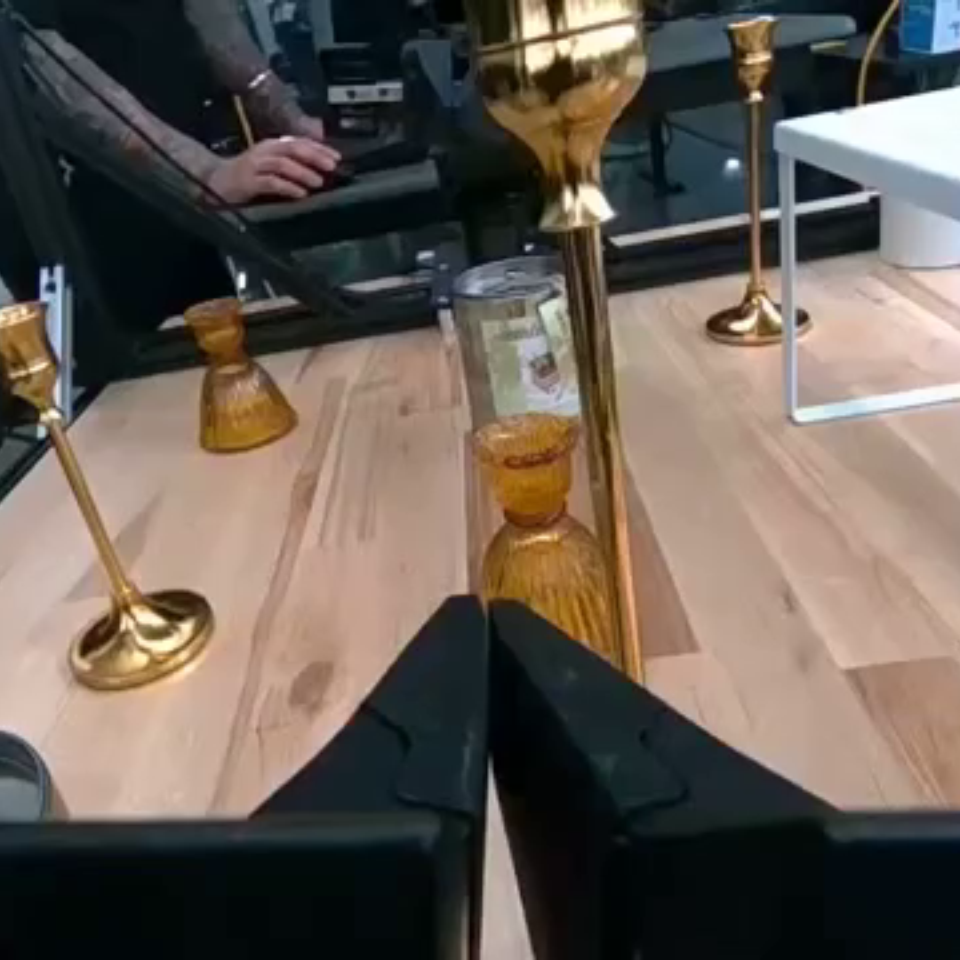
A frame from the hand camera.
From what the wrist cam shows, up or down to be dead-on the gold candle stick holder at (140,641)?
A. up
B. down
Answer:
B.
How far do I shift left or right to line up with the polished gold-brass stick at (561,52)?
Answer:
Right 0.009 metres.
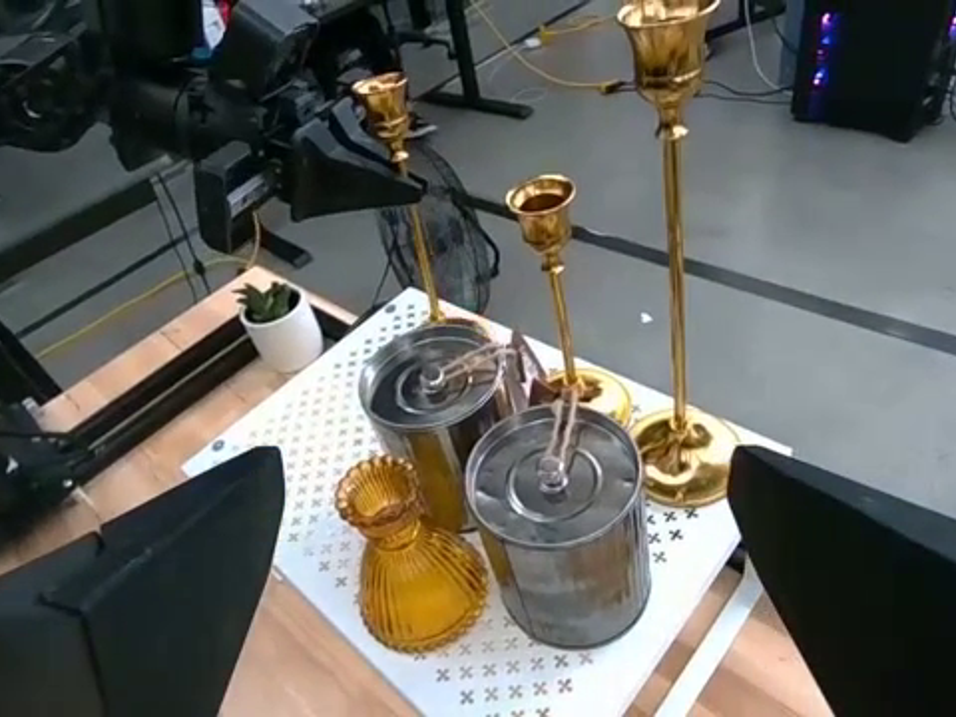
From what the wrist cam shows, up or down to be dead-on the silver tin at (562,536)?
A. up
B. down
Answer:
B.
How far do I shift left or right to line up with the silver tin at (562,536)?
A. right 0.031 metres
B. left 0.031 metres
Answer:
A.
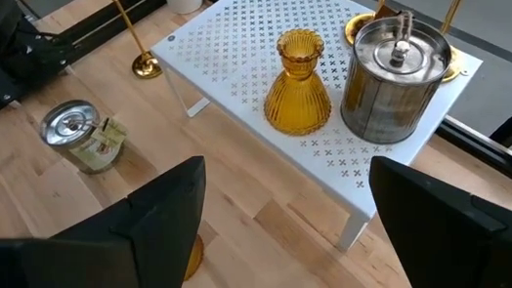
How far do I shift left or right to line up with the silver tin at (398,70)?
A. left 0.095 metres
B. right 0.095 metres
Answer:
B.
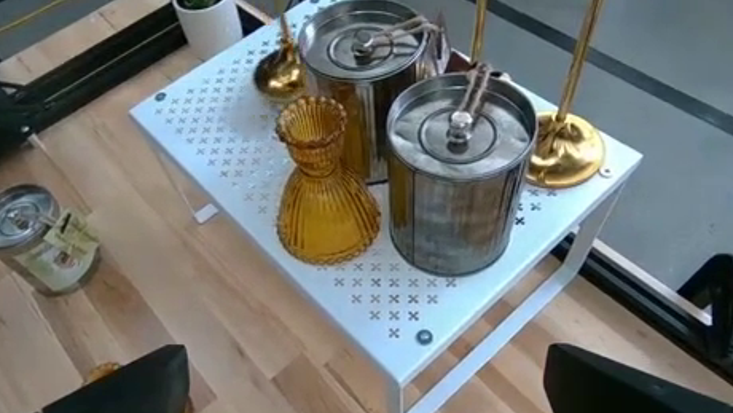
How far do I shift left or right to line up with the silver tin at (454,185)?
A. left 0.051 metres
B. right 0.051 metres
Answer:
B.
